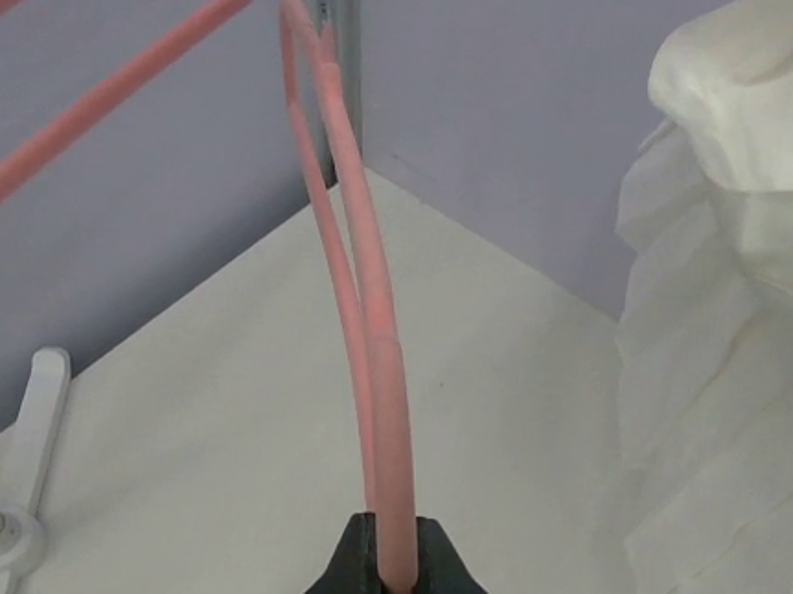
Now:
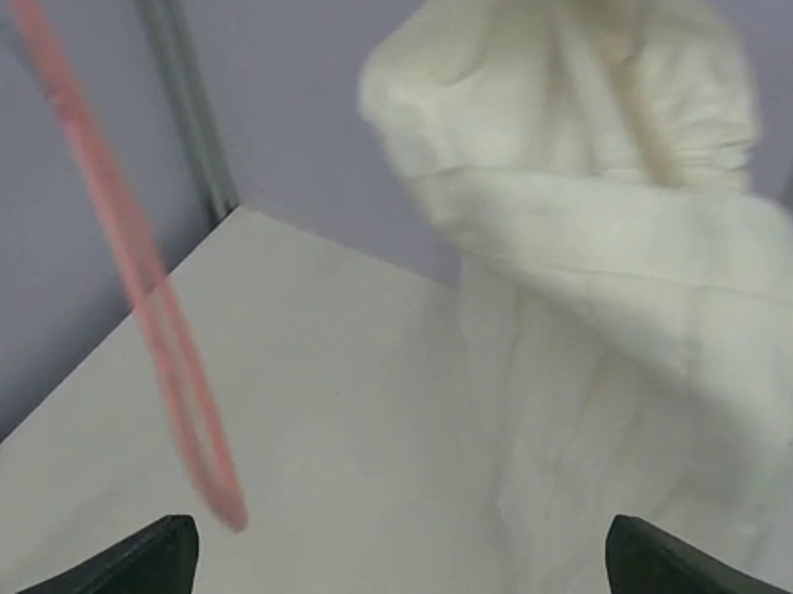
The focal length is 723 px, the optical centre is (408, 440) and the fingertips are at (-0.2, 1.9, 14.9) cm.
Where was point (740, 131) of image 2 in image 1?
out of view
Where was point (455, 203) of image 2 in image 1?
[779, 232]
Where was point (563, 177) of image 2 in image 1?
out of view
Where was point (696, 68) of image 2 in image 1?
out of view
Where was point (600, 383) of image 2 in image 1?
out of view
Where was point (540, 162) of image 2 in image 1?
out of view
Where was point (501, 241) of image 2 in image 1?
out of view
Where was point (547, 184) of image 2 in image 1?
out of view
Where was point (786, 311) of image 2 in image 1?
out of view
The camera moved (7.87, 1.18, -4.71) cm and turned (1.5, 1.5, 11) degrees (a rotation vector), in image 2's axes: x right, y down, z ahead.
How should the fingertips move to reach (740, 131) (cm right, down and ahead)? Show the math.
In image 1: out of view, so can't triangulate
Estimated depth ~ 27.2 cm
Right of the camera ~ 12.7 cm
Down from the camera ~ -11.8 cm
From the fingertips = (right, down, depth) - fingertips = (12.7, -11.8, 27.2) - (-0.2, 1.9, 14.9) = (12.9, -13.7, 12.3) cm
Between the fingers? no
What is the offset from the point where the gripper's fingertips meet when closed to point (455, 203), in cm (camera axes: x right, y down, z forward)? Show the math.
In image 1: (779, 232)
Lens distortion: small
Corrected for the turn = (779, 232) rotated by (-1.5, -1.5, -11) degrees = (709, 191)
Shift in x = 709 - 455 = 254 px
Pixels from centre = 709 - 408 = 301 px
Depth = (focal length * move right - pixels from centre * move ahead) / shift = (723 * 7.87 - 301 * (-4.71)) / 254 = (5690.01 - (-1417.71)) / 254 = 7107.72 / 254 = 28.0 cm
Right of the camera = (x - centre x) * depth / focal length = (455 - 408) * 28.0 / 723 = 1.8 cm
Down from the camera = (y - centre y) * depth / focal length = (203 - 440) * 28.0 / 723 = -9.2 cm
From the fingertips = (right, down, depth) - fingertips = (1.8, -9.2, 28.0) - (-0.2, 1.9, 14.9) = (2.0, -11.1, 13.1) cm
Between the fingers? no
